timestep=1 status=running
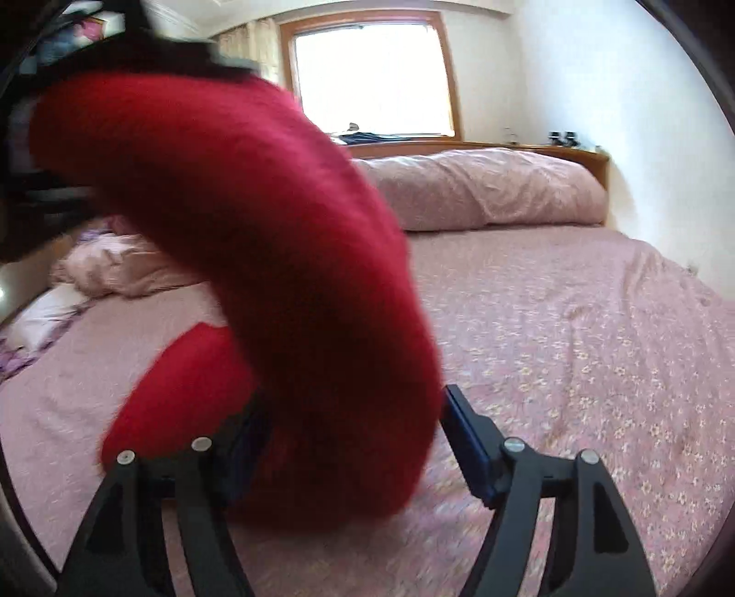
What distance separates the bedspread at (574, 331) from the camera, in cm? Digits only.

22.0

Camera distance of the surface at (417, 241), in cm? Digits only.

51.0

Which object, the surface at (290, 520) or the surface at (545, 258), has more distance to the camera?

surface at (545, 258)

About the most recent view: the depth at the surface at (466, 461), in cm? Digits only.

7.8

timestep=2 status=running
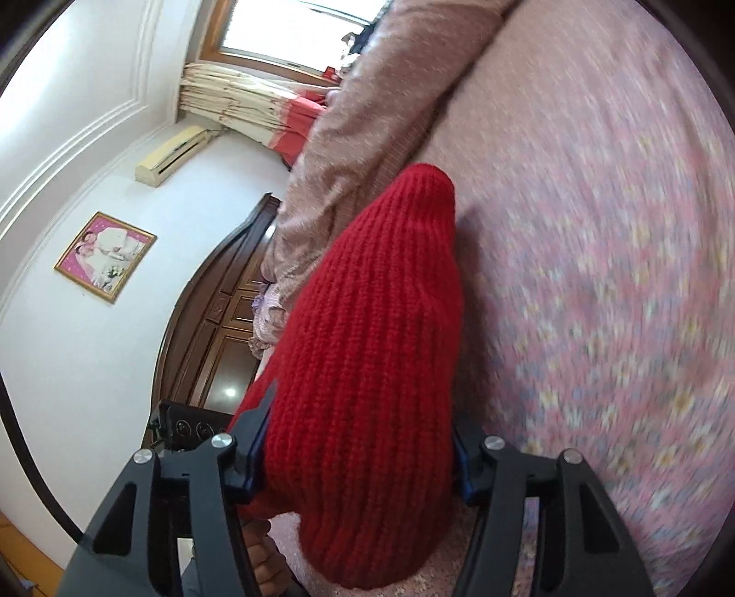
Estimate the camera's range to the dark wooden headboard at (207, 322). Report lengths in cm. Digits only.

141.8

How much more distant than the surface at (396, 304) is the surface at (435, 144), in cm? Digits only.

22.5

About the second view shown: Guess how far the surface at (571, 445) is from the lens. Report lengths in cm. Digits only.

7.1

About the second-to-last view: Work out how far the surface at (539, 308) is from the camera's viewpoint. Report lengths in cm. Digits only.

26.8

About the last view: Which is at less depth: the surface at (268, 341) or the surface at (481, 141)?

surface at (481, 141)

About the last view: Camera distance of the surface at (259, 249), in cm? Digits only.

182.8

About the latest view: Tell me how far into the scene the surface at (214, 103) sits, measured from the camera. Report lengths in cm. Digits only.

192.6

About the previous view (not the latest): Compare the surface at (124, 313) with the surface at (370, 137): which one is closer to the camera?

surface at (124, 313)

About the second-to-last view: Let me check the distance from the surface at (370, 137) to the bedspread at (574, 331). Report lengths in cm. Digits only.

231.6

